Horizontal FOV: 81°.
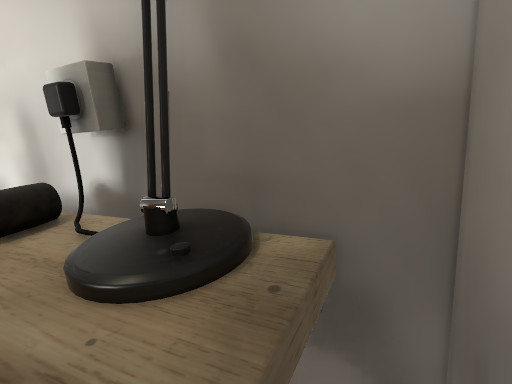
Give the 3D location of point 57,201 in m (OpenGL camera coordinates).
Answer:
(-0.274, -0.013, -0.413)

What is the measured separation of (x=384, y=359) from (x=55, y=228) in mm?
431

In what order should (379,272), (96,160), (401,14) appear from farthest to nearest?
(96,160), (379,272), (401,14)

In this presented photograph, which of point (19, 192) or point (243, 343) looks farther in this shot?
point (19, 192)

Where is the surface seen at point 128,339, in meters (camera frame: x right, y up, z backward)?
(-0.075, -0.087, -0.176)

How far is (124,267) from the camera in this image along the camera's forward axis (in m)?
0.225

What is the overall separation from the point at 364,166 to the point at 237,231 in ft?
0.441

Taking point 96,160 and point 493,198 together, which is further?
point 96,160

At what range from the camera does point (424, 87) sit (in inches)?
9.70

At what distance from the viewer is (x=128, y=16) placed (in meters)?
0.359

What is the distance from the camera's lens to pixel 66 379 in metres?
0.152

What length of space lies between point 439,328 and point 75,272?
33.2 centimetres

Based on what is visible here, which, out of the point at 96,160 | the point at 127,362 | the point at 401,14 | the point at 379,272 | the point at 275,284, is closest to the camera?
the point at 127,362

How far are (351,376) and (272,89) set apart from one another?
1.113 feet

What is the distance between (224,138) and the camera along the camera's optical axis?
0.345 m

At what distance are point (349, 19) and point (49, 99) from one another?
351 mm

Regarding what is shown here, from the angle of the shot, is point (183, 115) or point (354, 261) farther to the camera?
point (183, 115)

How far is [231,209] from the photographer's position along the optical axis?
367 millimetres

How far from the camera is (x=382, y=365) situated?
331mm

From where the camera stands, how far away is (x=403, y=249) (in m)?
0.288

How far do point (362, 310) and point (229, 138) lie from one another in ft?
0.786

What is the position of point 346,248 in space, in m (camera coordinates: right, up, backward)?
(0.095, -0.059, -0.314)

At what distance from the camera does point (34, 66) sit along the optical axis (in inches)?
18.21
